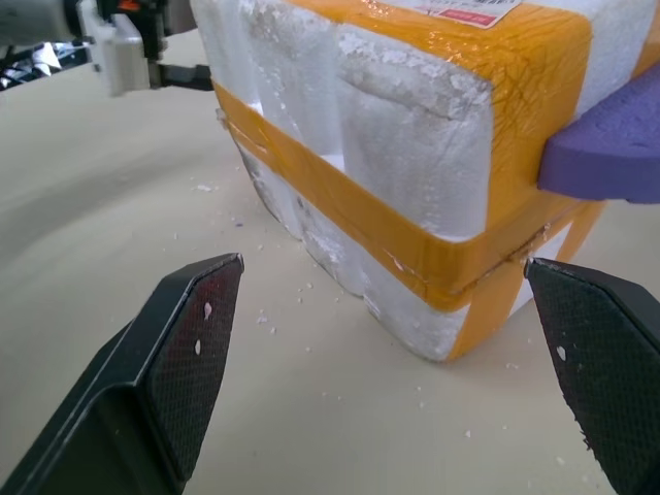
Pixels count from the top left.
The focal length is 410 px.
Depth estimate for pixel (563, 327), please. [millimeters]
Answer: Roughly 85 mm.
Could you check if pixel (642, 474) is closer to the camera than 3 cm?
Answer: No
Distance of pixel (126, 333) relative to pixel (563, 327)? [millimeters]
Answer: Around 85 mm.
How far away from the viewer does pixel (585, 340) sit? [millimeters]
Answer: 78 mm, roughly.
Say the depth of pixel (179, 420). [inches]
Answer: Roughly 2.6 in.
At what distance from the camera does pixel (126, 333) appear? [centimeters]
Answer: About 6.5 cm.
